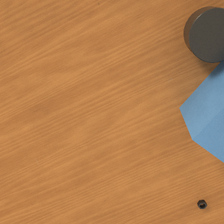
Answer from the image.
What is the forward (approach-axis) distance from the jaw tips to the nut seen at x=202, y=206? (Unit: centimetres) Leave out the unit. 16.4
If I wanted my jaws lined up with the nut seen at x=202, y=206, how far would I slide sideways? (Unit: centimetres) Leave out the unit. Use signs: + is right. 9.1
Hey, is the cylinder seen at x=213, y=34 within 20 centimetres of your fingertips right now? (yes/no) Yes.
